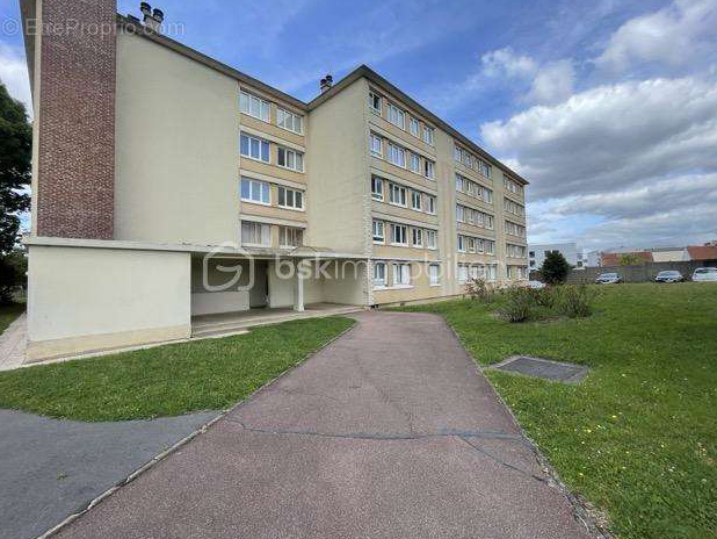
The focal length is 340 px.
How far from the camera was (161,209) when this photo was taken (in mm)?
15356

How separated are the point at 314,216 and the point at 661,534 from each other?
20.3 m

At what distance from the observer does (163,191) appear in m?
15.4

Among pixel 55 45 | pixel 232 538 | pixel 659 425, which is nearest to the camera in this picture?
pixel 232 538

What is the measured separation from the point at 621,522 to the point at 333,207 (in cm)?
1926

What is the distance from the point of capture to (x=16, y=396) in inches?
229

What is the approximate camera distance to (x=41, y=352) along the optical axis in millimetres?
8546

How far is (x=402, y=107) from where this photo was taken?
23156 mm

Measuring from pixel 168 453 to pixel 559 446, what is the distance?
4.36 meters

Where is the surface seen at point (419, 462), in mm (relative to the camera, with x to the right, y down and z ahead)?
(644, 2041, 3646)

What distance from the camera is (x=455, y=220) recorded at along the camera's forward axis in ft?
92.8

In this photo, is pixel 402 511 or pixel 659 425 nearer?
pixel 402 511

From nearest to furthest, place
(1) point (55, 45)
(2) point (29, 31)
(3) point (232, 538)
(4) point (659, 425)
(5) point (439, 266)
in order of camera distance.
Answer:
(3) point (232, 538)
(4) point (659, 425)
(1) point (55, 45)
(2) point (29, 31)
(5) point (439, 266)

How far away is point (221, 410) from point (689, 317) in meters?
13.1

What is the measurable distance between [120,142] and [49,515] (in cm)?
1559

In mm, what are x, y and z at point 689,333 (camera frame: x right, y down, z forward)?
(8124, 1571, 8506)

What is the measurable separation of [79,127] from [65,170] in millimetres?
1669

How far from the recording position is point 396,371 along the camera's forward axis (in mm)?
7227

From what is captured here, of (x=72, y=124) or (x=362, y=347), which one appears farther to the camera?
(x=72, y=124)

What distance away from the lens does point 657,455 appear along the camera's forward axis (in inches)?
140

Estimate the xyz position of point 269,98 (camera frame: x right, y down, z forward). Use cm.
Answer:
(-527, -1016, 2005)

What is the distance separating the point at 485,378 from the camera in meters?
6.57

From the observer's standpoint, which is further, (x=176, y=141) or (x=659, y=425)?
(x=176, y=141)
